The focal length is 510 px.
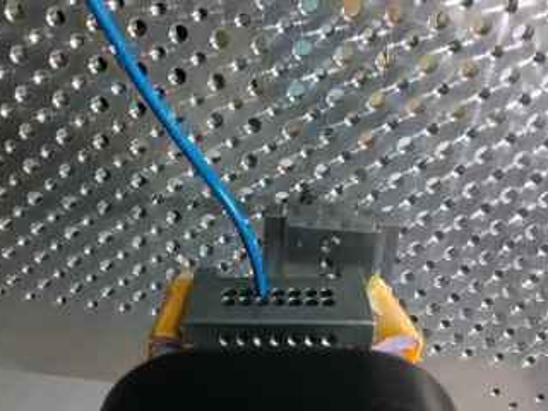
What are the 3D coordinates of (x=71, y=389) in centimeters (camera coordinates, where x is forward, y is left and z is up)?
(36.5, 14.5, -13.1)

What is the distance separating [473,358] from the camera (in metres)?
0.33

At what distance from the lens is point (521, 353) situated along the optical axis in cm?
32.5

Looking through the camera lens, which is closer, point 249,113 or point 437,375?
point 249,113

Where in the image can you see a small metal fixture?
[329,249]

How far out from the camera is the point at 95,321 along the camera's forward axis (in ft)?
1.10

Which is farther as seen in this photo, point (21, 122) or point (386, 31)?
point (21, 122)

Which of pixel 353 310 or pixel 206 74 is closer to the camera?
pixel 353 310

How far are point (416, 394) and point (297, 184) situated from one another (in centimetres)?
20.9

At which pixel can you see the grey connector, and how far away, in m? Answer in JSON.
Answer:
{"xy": [279, 319], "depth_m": 0.109}

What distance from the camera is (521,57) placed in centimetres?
24.7

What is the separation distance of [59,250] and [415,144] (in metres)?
0.22

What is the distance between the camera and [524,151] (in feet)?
0.88

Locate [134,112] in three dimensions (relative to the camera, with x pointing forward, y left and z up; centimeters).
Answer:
(27.2, 7.3, 4.9)

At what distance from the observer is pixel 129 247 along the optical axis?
1.009ft

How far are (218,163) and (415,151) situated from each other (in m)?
0.10

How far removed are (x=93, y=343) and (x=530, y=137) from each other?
291mm

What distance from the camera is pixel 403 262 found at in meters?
0.30

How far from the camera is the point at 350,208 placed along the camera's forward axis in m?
0.28

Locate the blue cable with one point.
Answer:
(178, 141)
